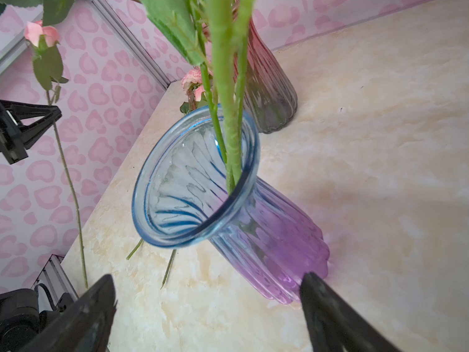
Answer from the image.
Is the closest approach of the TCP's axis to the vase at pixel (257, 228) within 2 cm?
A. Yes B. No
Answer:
B
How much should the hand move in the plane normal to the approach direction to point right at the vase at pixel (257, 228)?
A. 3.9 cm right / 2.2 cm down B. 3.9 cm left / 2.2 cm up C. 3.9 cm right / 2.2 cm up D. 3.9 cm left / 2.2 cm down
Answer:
A
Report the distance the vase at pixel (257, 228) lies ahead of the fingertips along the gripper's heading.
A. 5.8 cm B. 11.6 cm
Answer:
A
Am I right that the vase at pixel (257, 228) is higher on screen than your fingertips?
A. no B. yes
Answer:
B
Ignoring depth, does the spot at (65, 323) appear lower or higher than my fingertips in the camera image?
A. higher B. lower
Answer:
B
